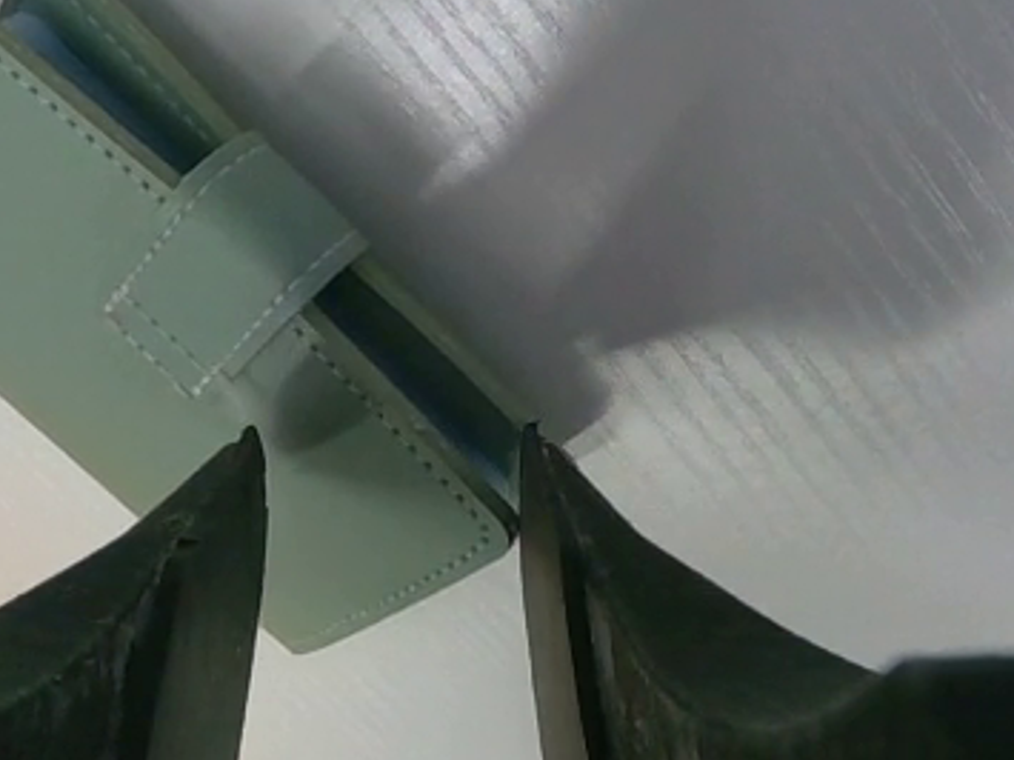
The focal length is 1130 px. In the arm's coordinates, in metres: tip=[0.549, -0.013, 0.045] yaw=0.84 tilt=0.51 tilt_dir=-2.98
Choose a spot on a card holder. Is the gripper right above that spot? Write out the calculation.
Card holder: pixel (127, 264)
Spot straight below the gripper: (393, 458)
Offset right in the picture ≈ -0.038 m
Offset up in the picture ≈ 0.023 m
Picture right, in the arm's axes = (cos(yaw), sin(yaw)) = (cos(0.84), sin(0.84)) = (0.667, 0.745)
Picture up, in the arm's axes = (-sin(yaw), cos(yaw)) = (-0.745, 0.667)
Move = offset right × picture right + offset up × picture up = -0.038 × (0.667, 0.745) + 0.023 × (-0.745, 0.667) = (-0.042, -0.013) m
New position = tip + move = (0.549, -0.013) + (-0.042, -0.013) = (0.507, -0.026) m
Length of the move = √((-0.042)² + (-0.013)²) = 0.044 m
Lined up (within 0.02 m)? 0.044 ≥ 0.02, so no
